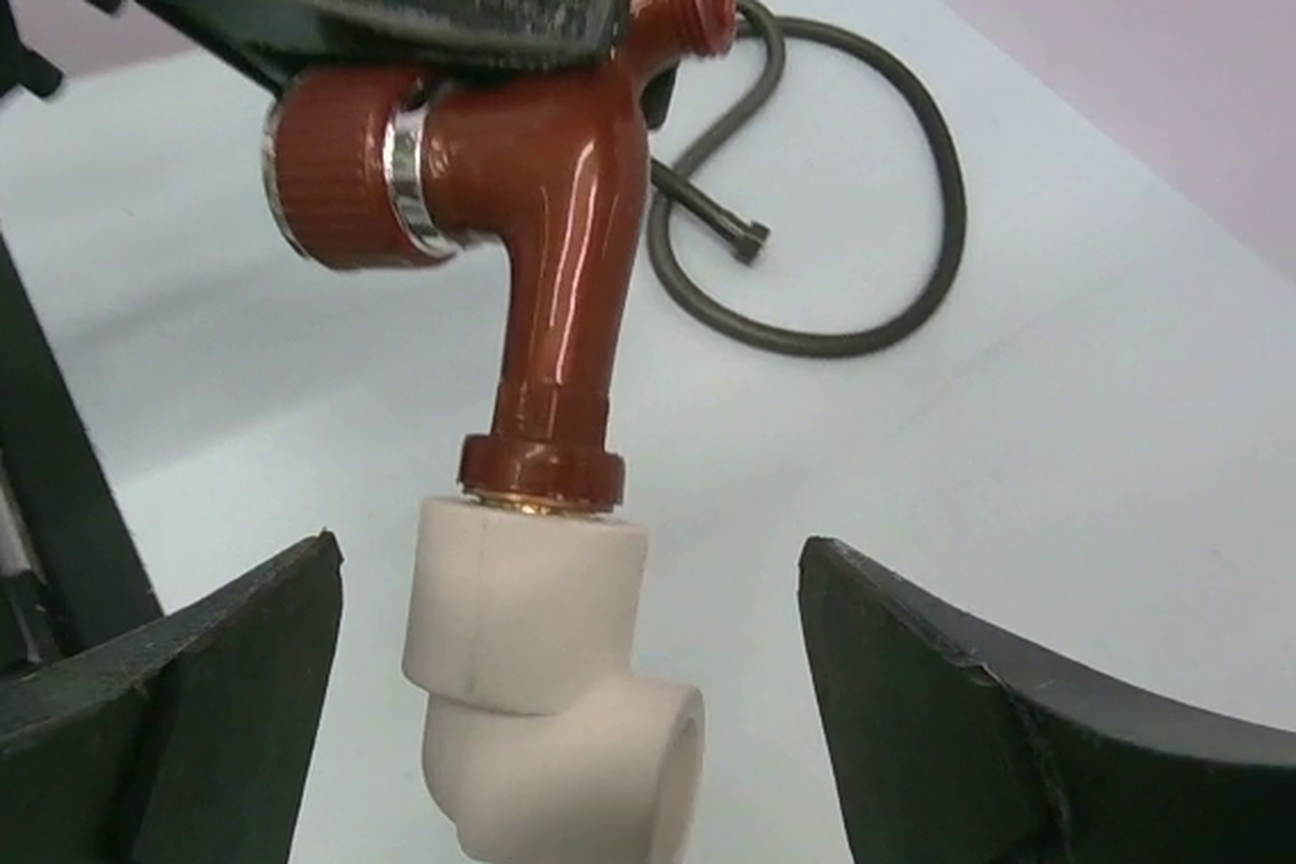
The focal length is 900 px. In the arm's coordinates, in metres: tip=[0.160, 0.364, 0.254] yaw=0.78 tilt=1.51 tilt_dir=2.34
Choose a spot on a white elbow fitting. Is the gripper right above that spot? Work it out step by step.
White elbow fitting: at (562, 760)
Spot straight below the gripper: (568, 558)
Offset right in the image ~ -0.002 m
Offset up in the image ~ -0.036 m
Image right, in the arm's axes = (cos(yaw), sin(yaw)) = (cos(0.78), sin(0.78)) = (0.711, 0.703)
Image up, in the arm's axes = (-sin(yaw), cos(yaw)) = (-0.703, 0.711)
Move = offset right * image right + offset up * image up = -0.002 * (0.711, 0.703) + (-0.036) * (-0.703, 0.711) = (0.024, -0.027) m
Target = tip + move = (0.160, 0.364) + (0.024, -0.027) = (0.184, 0.337) m
Length of the move = sqrt(0.024**2 + (-0.027)**2) = 0.036 m
Lined up (within 0.02 m)? 0.036 >= 0.02, so no
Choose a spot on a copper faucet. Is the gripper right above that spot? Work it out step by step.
Copper faucet: at (395, 165)
Spot straight below the gripper: (568, 558)
Offset right in the image ~ -0.033 m
Offset up in the image ~ 0.052 m
Image right, in the arm's axes = (cos(yaw), sin(yaw)) = (cos(0.78), sin(0.78)) = (0.711, 0.703)
Image up, in the arm's axes = (-sin(yaw), cos(yaw)) = (-0.703, 0.711)
Move = offset right * image right + offset up * image up = -0.033 * (0.711, 0.703) + 0.052 * (-0.703, 0.711) = (-0.060, 0.014) m
Target = tip + move = (0.160, 0.364) + (-0.060, 0.014) = (0.100, 0.378) m
Length of the move = sqrt((-0.060)**2 + 0.014**2) = 0.062 m
Lined up (within 0.02 m)? 0.062 >= 0.02, so no
